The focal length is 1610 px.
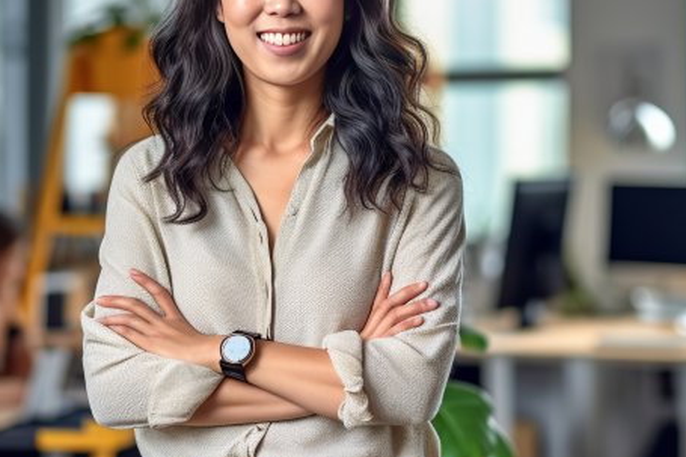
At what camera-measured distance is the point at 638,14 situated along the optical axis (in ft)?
20.4

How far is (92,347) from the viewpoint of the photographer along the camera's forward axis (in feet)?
6.05

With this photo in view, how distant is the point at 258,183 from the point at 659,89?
4562mm

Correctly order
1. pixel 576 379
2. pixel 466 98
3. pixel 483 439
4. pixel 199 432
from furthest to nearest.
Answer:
1. pixel 466 98
2. pixel 576 379
3. pixel 483 439
4. pixel 199 432

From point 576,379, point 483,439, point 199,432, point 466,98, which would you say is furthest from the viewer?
point 466,98

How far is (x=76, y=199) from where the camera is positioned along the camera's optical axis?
18.8ft

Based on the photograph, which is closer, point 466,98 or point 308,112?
point 308,112

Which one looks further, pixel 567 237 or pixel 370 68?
pixel 567 237

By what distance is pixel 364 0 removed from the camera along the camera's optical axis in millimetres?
1806

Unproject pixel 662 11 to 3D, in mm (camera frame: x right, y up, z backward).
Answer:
(1230, 835, -6185)

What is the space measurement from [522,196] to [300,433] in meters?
3.79

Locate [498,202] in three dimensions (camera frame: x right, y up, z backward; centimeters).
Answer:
(65, 11, -677)

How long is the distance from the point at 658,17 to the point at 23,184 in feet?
8.46

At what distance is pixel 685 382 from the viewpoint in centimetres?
593

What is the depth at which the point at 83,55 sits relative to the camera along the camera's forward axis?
5.45m

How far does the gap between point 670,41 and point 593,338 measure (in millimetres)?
1334

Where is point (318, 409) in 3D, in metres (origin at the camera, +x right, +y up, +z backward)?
(-0.03, -0.19, -1.72)

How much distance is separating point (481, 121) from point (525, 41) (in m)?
0.38

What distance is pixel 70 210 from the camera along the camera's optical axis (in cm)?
572

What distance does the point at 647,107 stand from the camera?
596 cm

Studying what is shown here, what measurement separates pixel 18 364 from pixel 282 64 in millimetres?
3292

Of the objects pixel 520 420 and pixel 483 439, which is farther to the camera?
pixel 520 420

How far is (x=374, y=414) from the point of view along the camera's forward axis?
173 cm
